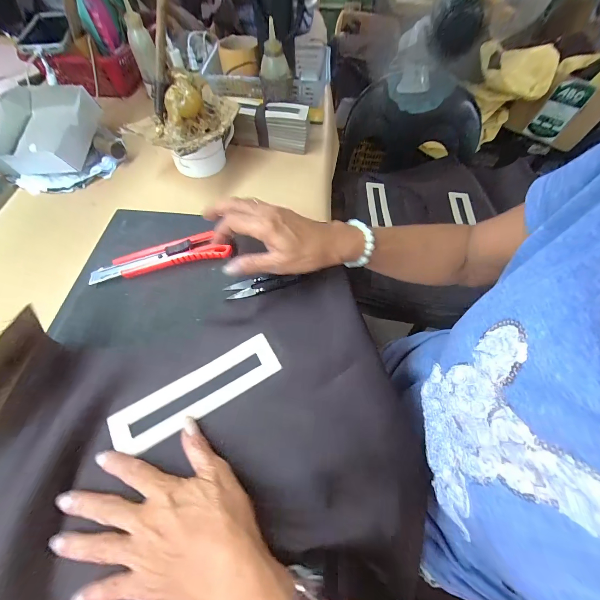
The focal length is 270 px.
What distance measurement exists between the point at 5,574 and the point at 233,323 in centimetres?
24.0

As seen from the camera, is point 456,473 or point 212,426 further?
point 212,426

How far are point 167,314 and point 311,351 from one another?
0.164m

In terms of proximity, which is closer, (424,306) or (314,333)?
(314,333)

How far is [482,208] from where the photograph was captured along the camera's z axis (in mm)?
669

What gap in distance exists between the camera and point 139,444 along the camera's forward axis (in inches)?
9.25

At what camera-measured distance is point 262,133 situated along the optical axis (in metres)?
0.465

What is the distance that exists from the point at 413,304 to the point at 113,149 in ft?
1.877

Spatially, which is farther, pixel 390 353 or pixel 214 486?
pixel 390 353

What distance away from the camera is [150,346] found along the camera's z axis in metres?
0.276

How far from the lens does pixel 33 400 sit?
24.1 cm

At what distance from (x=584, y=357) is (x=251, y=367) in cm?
23.7

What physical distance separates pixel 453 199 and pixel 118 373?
2.225ft

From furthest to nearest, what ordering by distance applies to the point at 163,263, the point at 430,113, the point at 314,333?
the point at 430,113 > the point at 163,263 > the point at 314,333

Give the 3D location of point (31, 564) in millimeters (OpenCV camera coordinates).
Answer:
(-193, 190, 194)

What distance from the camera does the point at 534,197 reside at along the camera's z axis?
0.710 ft

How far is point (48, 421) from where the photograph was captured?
0.782ft

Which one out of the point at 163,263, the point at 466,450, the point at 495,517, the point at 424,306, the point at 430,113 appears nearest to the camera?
the point at 495,517

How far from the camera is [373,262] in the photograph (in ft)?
0.985

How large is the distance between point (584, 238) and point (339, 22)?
70.22 inches

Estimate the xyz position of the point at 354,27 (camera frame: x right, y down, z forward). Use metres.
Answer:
(0.279, -1.399, 1.386)

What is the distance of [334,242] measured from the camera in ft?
0.900

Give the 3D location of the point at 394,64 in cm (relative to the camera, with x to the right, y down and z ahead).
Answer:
(23.0, -57.8, 66.2)
